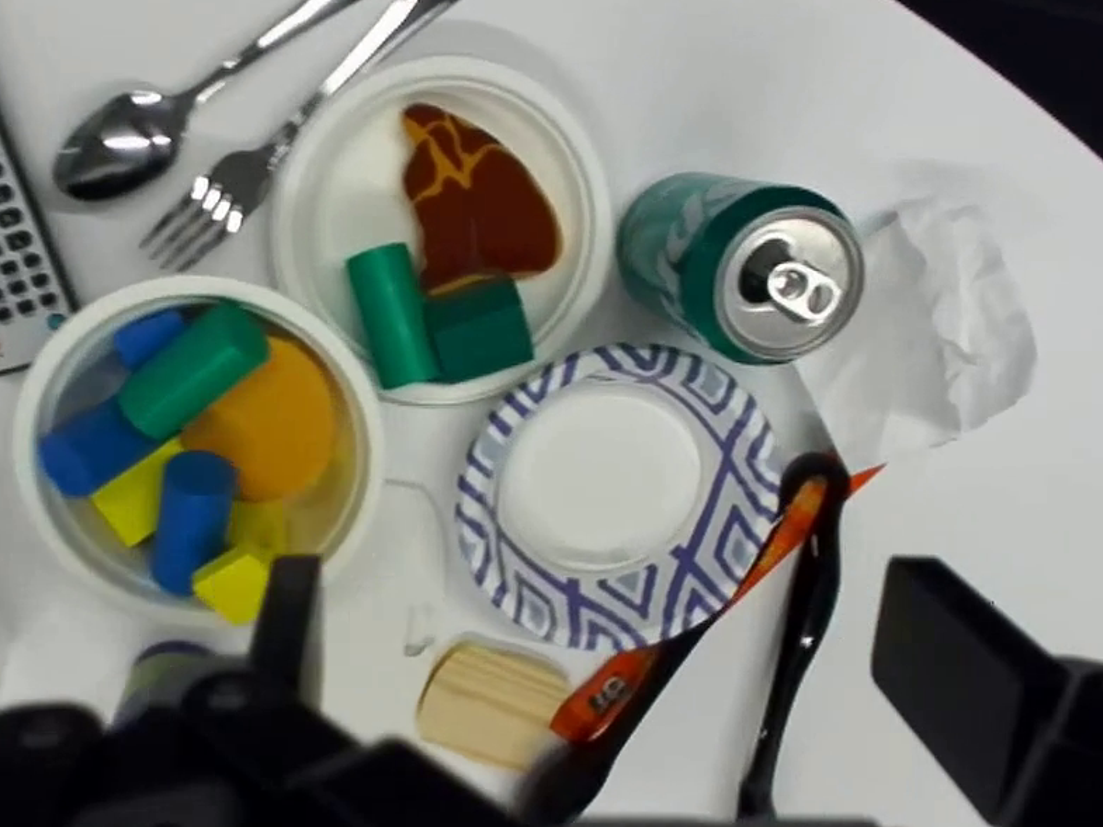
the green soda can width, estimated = 0.061 metres
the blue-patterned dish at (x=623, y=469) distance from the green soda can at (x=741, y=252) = 0.165 metres
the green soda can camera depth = 0.357 metres
